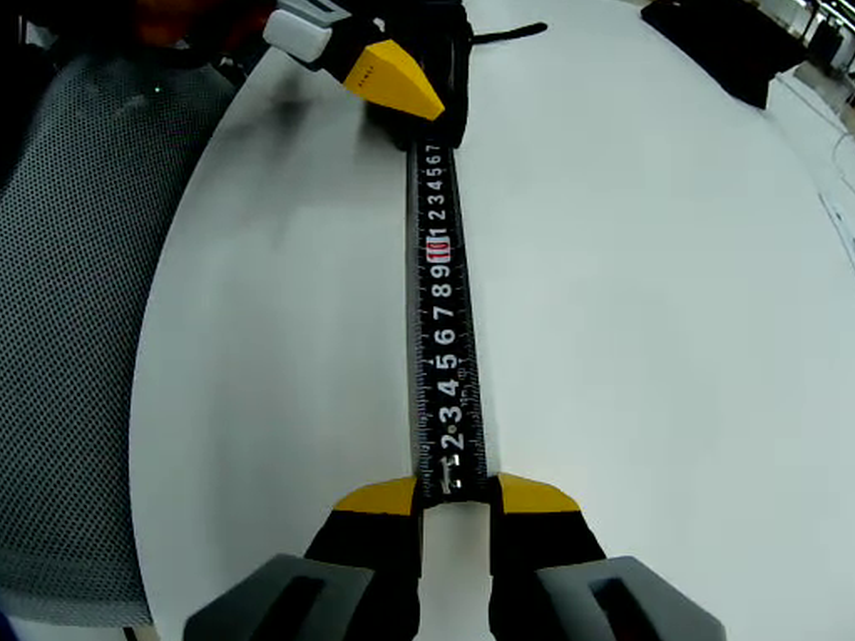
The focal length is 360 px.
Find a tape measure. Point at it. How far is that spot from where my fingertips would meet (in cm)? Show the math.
Where the fingertips would meet: pixel (468, 462), depth ≈ 12.5 cm
Tape measure: pixel (450, 454), depth ≈ 10.9 cm
Ahead = object depth - fingertip depth = 10.9 - 12.5 = -1.6 cm
Right of the fingertips ≈ -0.6 cm
Down from the fingertips ≈ -1.1 cm
Straight-line distance = √(ahead² + right² + down²) = √((-1.6)² + (-0.6)² + (-1.1)²) = 2.0 cm
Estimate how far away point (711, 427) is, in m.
0.127
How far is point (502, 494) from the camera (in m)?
0.090
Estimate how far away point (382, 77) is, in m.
0.140
